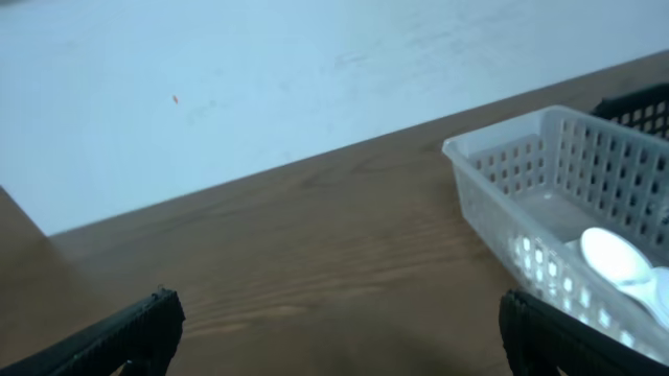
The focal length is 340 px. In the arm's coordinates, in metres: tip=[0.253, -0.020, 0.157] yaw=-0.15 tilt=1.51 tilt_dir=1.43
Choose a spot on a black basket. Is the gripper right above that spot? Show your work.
Black basket: pixel (638, 110)
Where the gripper would land: below the picture
Offset right in the picture ≈ 0.279 m
Offset up in the picture ≈ 0.256 m
Picture right, in the arm's axes = (cos(yaw), sin(yaw)) = (cos(-0.15), sin(-0.15)) = (0.989, -0.149)
Picture up, in the arm's axes = (-sin(yaw), cos(yaw)) = (0.149, 0.989)
Move = offset right * picture right + offset up * picture up = 0.279 * (0.989, -0.149) + 0.256 * (0.149, 0.989) = (0.314, 0.212) m
Goal = tip + move = (0.253, -0.020) + (0.314, 0.212) = (0.567, 0.192) m
Length of the move = sqrt(0.314^2 + 0.212^2) = 0.379 m
Lined up (within 0.02 m)? 0.379 >= 0.02, so no
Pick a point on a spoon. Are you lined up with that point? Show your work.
Spoon: pixel (614, 257)
Where the gripper would land: below the picture
Offset right in the picture ≈ 0.185 m
Offset up in the picture ≈ 0.135 m
Picture right, in the arm's axes = (cos(yaw), sin(yaw)) = (cos(-0.15), sin(-0.15)) = (0.989, -0.149)
Picture up, in the arm's axes = (-sin(yaw), cos(yaw)) = (0.149, 0.989)
Move = offset right * picture right + offset up * picture up = 0.185 * (0.989, -0.149) + 0.135 * (0.149, 0.989) = (0.203, 0.106) m
Goal = tip + move = (0.253, -0.020) + (0.203, 0.106) = (0.456, 0.086) m
Length of the move = sqrt(0.203^2 + 0.106^2) = 0.229 m
Lined up (within 0.02 m)? 0.229 >= 0.02, so no
